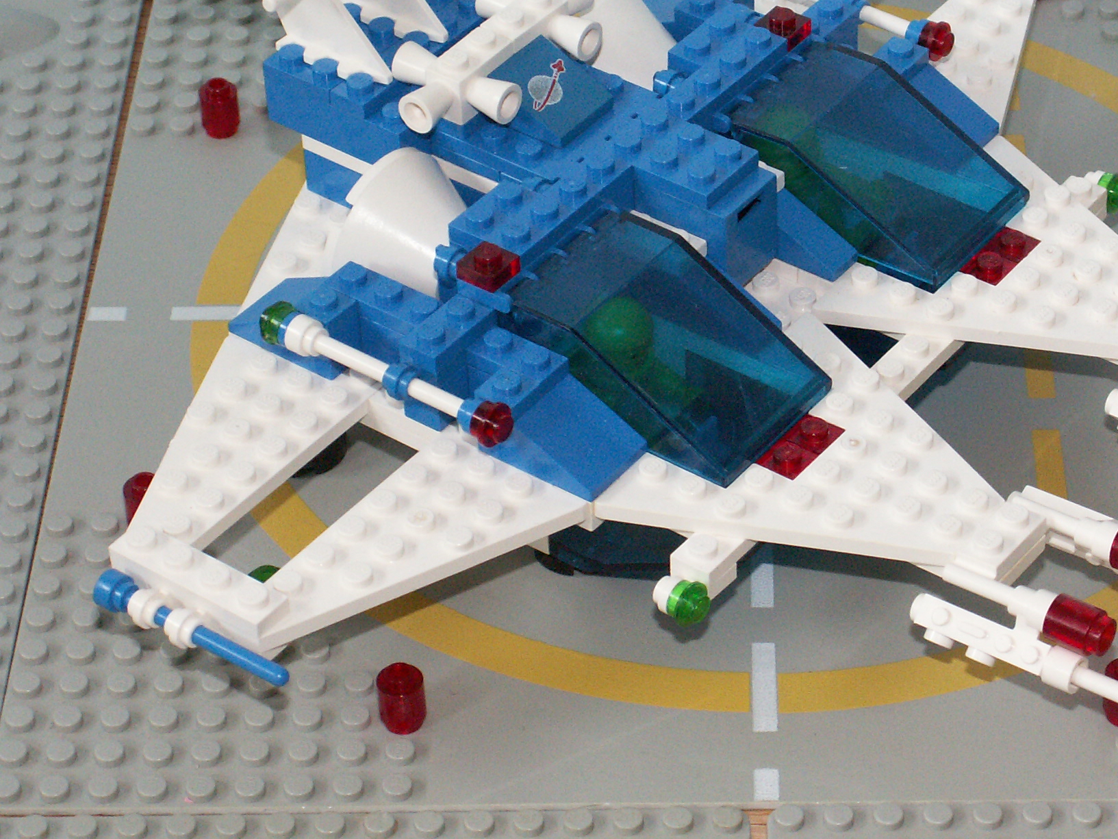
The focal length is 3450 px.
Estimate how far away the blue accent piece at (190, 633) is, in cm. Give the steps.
Opposite edges: (96, 582), (288, 678)
True size ≈ 3.4 cm
Size in pixels = sqrt((288 - 96)^2 + (678 - 582)^2) = 215 px
Depth = focal length * true size / size in pixels = 3450 * 3.4 / 215 = 54.6 cm
